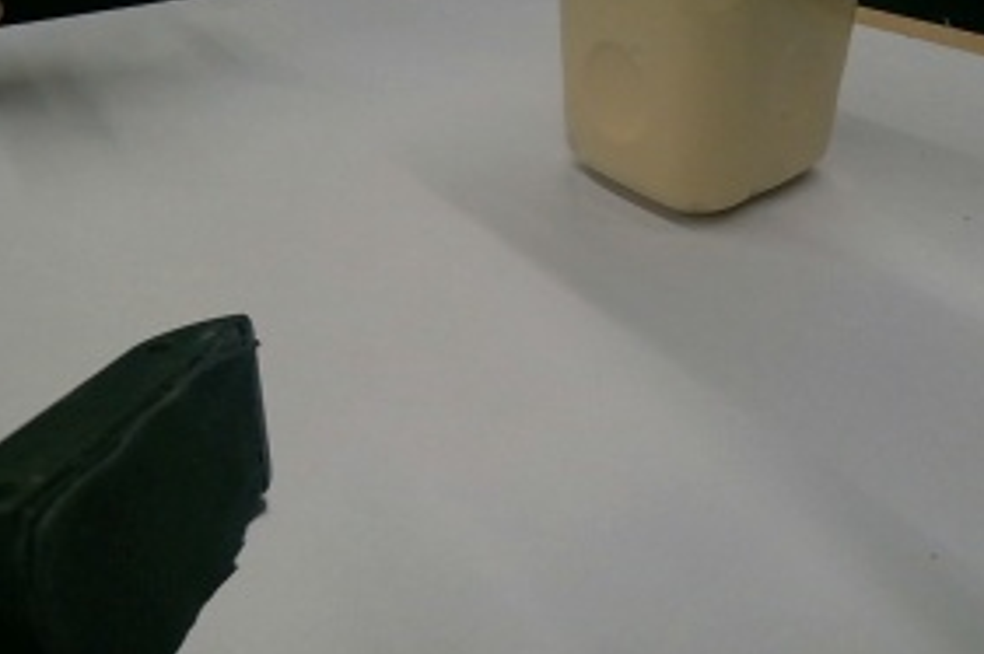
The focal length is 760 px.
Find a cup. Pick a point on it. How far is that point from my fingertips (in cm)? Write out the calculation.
Where the fingertips would meet: at (629, 334), depth ≈ 11.2 cm
Cup: at (709, 29), depth ≈ 22.3 cm
Ahead = object depth - fingertip depth = 22.3 - 11.2 = 11.1 cm
Right of the fingertips ≈ 3.2 cm
Down from the fingertips ≈ -8.3 cm
Total distance = √(ahead² + right² + down²) = √(11.1² + 3.2² + (-8.3)²) = 14.2 cm
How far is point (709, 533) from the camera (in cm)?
16.2
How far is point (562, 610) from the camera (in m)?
0.15
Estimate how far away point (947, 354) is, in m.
0.21
